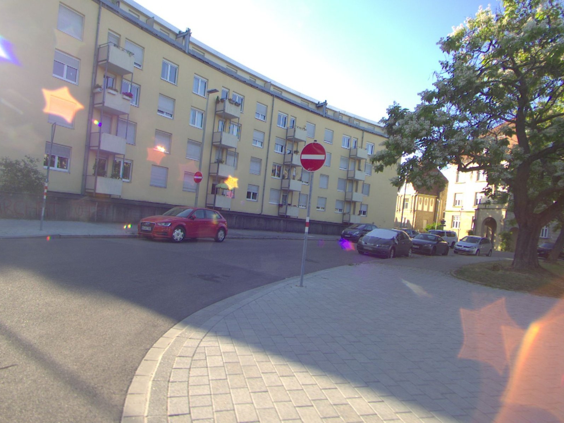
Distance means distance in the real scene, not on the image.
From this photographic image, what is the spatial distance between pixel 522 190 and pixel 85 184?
80.4 feet

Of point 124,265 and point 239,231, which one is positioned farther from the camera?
point 239,231

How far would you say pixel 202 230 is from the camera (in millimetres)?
14339

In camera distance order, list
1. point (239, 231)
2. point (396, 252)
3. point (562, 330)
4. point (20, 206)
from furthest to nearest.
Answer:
point (239, 231), point (396, 252), point (20, 206), point (562, 330)

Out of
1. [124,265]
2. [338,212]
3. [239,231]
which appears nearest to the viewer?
[124,265]

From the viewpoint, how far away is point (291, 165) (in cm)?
3993

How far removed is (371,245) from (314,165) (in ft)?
36.1

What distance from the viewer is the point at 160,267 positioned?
7916mm

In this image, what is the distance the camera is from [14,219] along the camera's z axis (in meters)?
12.9

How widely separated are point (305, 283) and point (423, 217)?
237 feet

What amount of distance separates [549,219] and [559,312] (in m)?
8.18

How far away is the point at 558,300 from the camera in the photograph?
8.67 m

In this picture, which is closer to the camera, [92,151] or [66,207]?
[66,207]

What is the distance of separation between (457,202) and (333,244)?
47903mm

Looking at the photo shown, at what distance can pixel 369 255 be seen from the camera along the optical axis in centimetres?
1796

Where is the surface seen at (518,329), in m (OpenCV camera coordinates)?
(3.77, 1.82, 5.61)

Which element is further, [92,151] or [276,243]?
[92,151]

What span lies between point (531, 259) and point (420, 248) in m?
9.06

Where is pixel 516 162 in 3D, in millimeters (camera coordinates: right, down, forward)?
(8124, -1619, 12332)

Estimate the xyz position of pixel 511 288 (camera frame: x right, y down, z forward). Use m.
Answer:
(6.16, 1.99, 9.45)

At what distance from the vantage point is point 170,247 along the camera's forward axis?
37.4 ft

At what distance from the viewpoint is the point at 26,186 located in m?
17.8

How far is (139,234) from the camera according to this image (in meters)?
13.0
